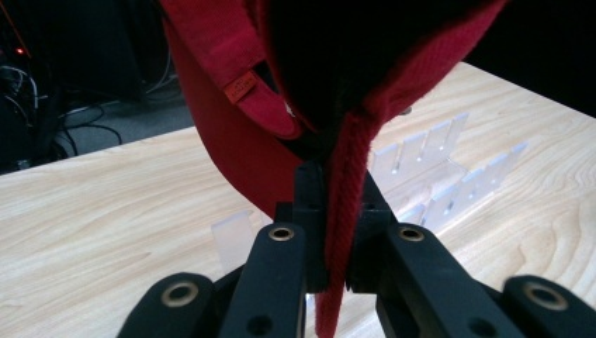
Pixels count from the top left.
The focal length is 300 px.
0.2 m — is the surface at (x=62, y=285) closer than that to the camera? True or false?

false

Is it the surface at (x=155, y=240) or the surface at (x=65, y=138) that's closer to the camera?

the surface at (x=155, y=240)

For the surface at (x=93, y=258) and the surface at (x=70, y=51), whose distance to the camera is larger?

the surface at (x=70, y=51)

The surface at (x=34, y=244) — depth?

0.27 m

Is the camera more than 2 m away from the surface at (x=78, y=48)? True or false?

false

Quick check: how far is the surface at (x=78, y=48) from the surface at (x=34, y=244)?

1.36 m

